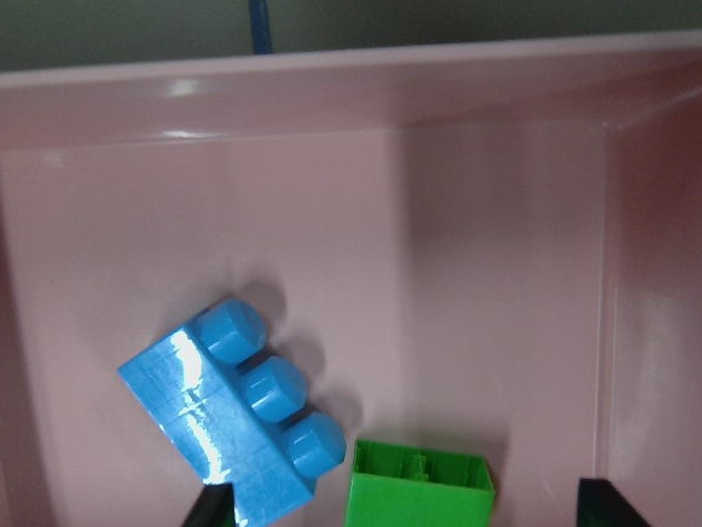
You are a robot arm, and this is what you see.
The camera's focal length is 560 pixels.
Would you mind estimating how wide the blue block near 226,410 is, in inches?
About 2.4 inches.
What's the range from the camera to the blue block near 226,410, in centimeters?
Maybe 24.3 centimeters.
